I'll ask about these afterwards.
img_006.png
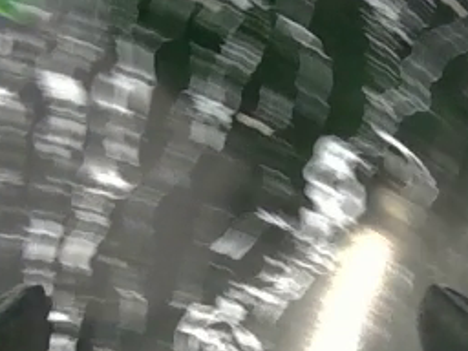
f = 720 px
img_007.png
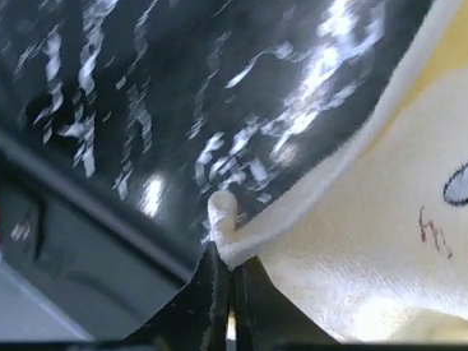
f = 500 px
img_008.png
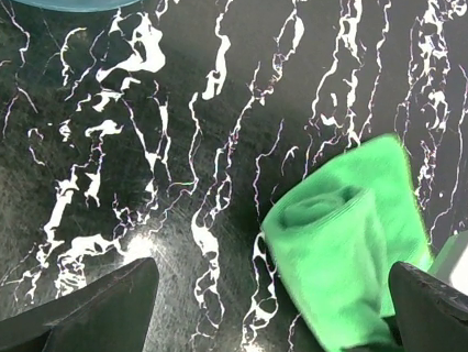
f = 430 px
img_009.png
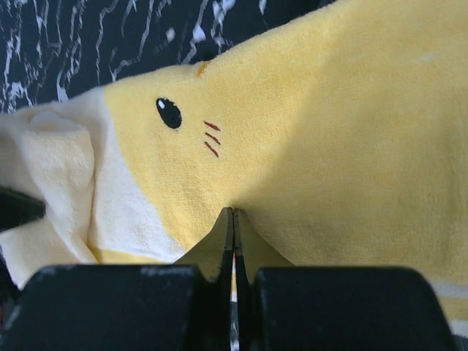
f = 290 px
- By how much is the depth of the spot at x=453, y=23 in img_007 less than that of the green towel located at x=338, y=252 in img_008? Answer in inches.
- 3.9 inches.
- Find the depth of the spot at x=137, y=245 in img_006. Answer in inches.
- Roughly 18.3 inches.
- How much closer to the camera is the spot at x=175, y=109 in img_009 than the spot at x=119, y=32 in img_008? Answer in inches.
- 5.9 inches.
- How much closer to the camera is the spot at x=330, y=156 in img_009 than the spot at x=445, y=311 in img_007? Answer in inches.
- 4.0 inches.
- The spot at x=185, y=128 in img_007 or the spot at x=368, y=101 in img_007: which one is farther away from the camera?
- The spot at x=185, y=128 in img_007.
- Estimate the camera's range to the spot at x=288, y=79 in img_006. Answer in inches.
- Roughly 16.6 inches.
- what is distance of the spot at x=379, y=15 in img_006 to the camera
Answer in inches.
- Roughly 15.6 inches.
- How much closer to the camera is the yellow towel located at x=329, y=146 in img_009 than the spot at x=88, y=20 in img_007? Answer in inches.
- 8.1 inches.
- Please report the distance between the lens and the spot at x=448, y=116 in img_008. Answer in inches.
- Roughly 17.5 inches.
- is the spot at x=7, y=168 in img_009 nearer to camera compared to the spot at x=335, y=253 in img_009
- No.
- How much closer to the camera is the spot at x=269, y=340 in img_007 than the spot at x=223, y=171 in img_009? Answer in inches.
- 2.7 inches.
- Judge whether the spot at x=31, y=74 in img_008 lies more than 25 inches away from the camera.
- No.
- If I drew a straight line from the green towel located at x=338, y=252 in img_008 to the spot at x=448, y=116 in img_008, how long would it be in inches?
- Roughly 9.8 inches.
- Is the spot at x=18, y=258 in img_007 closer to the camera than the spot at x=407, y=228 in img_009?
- No.
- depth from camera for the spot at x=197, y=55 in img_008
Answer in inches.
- Roughly 12.9 inches.
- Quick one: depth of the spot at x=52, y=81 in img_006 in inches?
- Roughly 20.5 inches.
